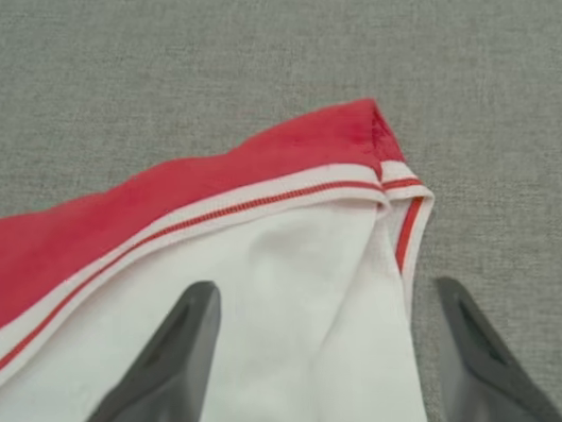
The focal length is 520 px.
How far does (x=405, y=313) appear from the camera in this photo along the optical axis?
15.7 cm

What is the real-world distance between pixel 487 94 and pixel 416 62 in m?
0.03

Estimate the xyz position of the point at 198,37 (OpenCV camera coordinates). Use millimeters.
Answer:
(-36, -76, 240)

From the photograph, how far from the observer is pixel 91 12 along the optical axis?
10.16 inches

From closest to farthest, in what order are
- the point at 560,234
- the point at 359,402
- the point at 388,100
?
the point at 359,402, the point at 560,234, the point at 388,100

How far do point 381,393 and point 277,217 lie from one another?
59mm

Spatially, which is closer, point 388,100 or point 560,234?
point 560,234

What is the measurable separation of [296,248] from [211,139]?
0.240 feet

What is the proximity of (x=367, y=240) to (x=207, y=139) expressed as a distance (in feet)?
0.27

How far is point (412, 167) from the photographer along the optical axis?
191mm

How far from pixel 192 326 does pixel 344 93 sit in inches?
5.78

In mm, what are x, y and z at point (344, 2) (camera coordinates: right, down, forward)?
(29, -94, 243)

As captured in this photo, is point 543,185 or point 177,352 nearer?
point 177,352

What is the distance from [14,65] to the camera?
9.61 inches

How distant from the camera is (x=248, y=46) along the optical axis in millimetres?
234

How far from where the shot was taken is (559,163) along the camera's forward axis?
18.7cm

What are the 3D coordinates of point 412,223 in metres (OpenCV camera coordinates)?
(0.045, 0.004, 0.176)

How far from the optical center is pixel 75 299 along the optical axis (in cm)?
15.5

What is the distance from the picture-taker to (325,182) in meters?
0.16

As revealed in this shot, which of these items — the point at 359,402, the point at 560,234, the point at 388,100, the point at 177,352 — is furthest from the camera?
the point at 388,100

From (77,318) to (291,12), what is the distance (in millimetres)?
163

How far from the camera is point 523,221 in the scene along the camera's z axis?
17.6 cm
